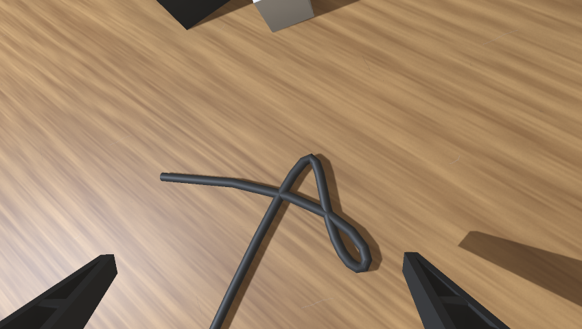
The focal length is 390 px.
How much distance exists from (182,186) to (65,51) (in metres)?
0.16

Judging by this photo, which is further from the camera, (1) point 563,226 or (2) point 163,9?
(2) point 163,9

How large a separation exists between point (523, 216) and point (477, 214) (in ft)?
0.06

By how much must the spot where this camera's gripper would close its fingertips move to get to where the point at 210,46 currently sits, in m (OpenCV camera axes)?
(-0.043, -0.110, 0.131)

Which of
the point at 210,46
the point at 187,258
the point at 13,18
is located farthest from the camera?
the point at 13,18

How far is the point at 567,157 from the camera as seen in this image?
7.11 inches

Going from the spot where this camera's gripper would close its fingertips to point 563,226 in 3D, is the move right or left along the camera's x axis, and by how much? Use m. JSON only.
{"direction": "right", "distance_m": 0.134}

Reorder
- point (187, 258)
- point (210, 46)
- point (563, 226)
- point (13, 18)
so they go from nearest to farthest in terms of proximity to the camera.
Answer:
point (563, 226) → point (187, 258) → point (210, 46) → point (13, 18)

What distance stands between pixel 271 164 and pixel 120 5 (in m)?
0.18

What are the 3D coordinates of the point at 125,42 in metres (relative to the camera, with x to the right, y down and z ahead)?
(-0.120, -0.088, 0.279)

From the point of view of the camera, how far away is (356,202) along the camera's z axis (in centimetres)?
20.5

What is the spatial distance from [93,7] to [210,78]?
0.417ft

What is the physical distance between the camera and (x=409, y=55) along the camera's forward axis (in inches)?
8.41

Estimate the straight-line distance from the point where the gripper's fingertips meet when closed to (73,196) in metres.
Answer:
0.20

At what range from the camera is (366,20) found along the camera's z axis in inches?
8.89

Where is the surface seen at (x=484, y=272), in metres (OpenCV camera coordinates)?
(0.091, 0.051, 0.181)

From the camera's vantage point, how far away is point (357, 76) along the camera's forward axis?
0.22m

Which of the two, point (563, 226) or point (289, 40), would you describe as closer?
point (563, 226)

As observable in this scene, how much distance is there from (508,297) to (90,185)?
0.25 m

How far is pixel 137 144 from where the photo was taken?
25.6cm

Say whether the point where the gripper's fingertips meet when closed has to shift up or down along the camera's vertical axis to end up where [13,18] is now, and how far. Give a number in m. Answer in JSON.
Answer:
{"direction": "up", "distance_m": 0.154}

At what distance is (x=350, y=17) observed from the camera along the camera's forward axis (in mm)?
229

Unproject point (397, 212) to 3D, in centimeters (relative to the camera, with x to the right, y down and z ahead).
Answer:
(5.5, 2.5, 19.8)

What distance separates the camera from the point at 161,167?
0.809 feet

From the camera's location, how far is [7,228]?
27.5cm

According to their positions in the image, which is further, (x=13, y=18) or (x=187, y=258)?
(x=13, y=18)

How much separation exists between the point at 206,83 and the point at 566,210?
20.9 cm
